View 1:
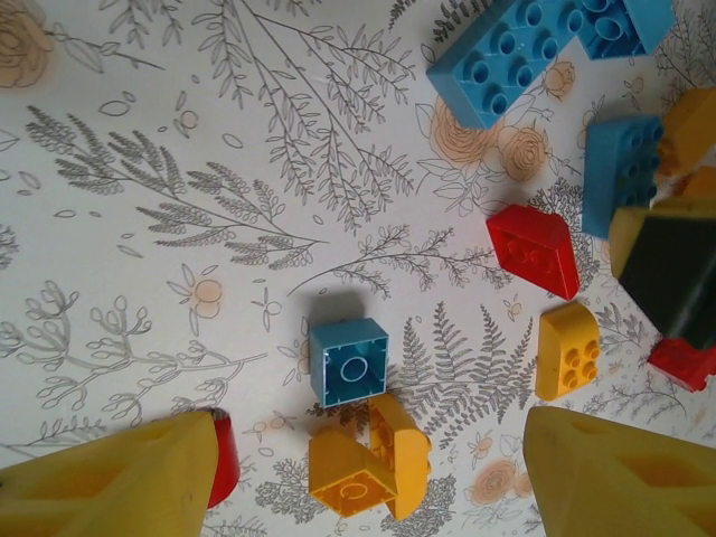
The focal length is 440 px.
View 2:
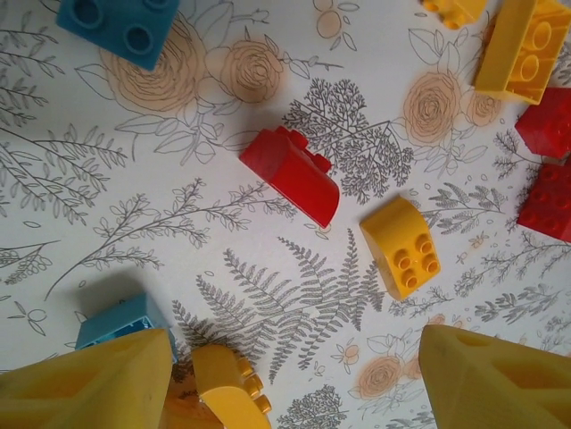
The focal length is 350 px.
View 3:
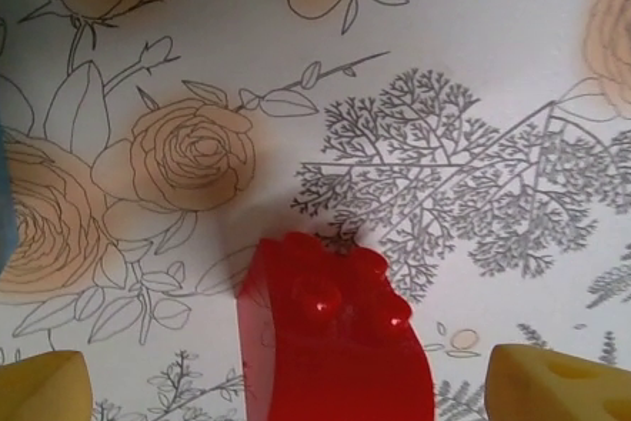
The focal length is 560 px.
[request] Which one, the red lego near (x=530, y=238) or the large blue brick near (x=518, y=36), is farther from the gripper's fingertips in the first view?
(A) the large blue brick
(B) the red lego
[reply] A
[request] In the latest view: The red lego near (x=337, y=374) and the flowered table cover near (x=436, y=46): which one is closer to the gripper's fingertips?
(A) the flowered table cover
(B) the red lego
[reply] B
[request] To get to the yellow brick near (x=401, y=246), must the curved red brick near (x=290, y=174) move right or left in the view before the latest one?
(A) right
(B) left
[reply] A
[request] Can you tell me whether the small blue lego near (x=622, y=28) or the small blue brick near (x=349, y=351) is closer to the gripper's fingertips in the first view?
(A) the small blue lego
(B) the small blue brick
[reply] B
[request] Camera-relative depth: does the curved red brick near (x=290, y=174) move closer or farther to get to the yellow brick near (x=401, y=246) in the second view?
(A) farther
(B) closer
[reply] A
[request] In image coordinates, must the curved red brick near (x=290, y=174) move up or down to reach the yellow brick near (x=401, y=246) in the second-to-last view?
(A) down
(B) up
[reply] A
